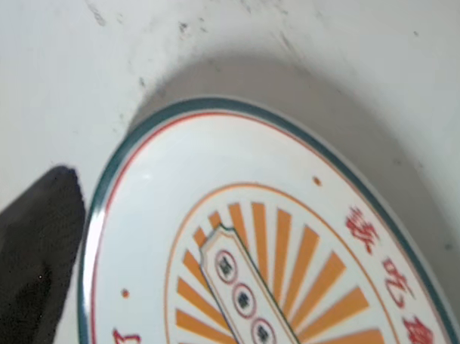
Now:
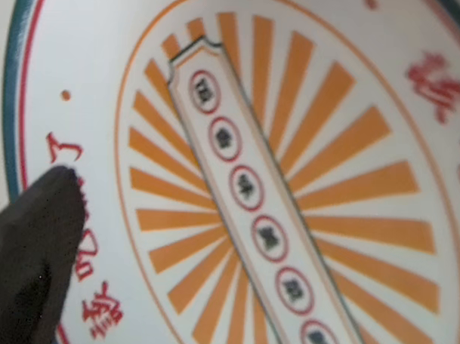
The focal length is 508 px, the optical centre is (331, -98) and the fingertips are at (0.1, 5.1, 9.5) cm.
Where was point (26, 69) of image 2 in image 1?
[95, 277]
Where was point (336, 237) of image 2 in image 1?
out of view
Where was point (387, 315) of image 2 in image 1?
out of view
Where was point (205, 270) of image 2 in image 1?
out of view
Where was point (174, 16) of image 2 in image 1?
[199, 213]
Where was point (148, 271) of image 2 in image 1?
out of view
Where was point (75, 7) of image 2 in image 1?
[129, 220]
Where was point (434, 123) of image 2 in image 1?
[366, 254]
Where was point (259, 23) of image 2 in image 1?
[255, 207]
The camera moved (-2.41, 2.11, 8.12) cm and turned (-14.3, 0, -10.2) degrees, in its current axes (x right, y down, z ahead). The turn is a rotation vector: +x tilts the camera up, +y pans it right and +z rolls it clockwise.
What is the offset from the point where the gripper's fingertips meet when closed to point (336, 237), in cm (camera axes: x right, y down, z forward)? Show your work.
In image 1: out of view, so can't triangulate
Depth by eye ≈ 11.6 cm
Right of the camera ≈ 0.1 cm
Down from the camera ≈ 7.1 cm
From the fingertips = (right, down, depth) − fingertips = (0.1, 7.1, 11.6) − (0.1, 5.1, 9.5) = (0.0, 2.0, 2.1) cm
Between the fingers? no
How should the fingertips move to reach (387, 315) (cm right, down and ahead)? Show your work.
In image 1: out of view, so can't triangulate
Depth by eye ≈ 11.0 cm
Right of the camera ≈ 1.2 cm
Down from the camera ≈ 8.4 cm
From the fingertips = (right, down, depth) − fingertips = (1.2, 8.4, 11.0) − (0.1, 5.1, 9.5) = (1.1, 3.3, 1.5) cm
Between the fingers? no
